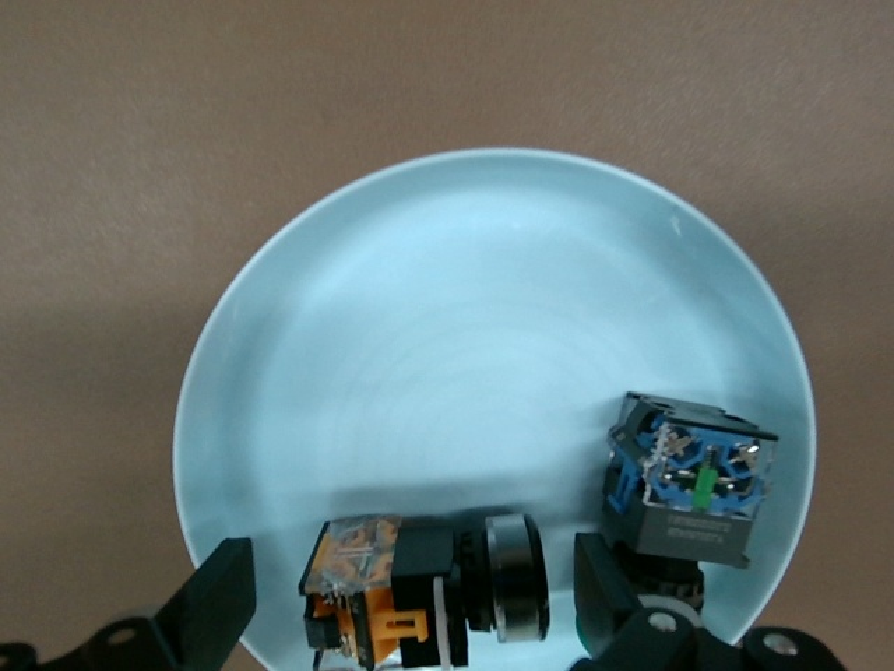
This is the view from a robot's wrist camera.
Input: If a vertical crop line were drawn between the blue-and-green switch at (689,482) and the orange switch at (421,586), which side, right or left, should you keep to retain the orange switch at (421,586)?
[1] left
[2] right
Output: 1
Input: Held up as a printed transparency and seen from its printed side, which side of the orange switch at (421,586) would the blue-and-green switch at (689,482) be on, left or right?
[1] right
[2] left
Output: 1
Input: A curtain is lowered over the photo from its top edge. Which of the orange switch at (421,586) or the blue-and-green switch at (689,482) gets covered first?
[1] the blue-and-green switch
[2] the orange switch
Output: 1
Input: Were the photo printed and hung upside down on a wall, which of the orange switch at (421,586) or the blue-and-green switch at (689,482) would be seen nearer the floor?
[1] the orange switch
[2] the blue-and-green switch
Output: 2
